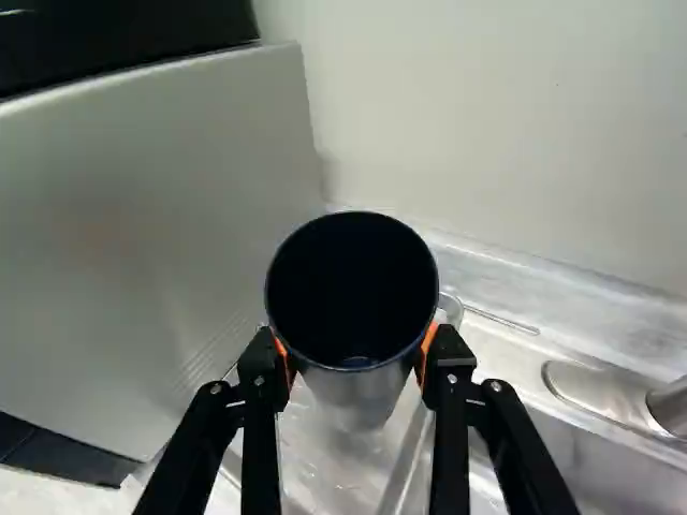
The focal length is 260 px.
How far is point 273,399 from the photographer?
11.8 cm

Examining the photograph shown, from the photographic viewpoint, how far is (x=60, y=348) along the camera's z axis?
0.16 m

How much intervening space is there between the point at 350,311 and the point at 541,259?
0.995 ft

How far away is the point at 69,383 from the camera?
168 mm

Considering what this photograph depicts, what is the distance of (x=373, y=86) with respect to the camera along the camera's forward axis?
12.28 inches

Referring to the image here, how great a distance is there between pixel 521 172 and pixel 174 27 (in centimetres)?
34.9

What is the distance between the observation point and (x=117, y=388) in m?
0.20

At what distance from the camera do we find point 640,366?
32.5 centimetres

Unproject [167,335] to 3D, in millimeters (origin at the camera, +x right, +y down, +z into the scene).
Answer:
(-163, 60, 226)

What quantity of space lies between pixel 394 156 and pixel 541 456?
1.131ft

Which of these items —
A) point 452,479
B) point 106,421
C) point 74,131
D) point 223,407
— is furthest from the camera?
point 106,421

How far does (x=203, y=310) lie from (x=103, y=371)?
0.08 metres

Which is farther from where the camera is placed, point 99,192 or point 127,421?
point 127,421

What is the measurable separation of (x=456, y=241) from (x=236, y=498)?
408 mm

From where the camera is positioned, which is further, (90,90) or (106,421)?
(106,421)

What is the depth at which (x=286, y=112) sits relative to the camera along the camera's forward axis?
26.6 centimetres

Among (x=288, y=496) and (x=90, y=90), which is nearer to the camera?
(x=90, y=90)

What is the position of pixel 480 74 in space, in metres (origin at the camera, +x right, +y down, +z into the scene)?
(0.129, -0.196, 0.257)

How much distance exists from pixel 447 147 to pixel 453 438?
12.39 inches

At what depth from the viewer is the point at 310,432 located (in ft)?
0.98

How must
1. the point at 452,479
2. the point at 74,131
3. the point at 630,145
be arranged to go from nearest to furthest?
the point at 452,479 → the point at 74,131 → the point at 630,145

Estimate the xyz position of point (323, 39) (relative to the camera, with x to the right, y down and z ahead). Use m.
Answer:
(-0.035, -0.274, 0.304)

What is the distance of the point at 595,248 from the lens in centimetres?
30.6
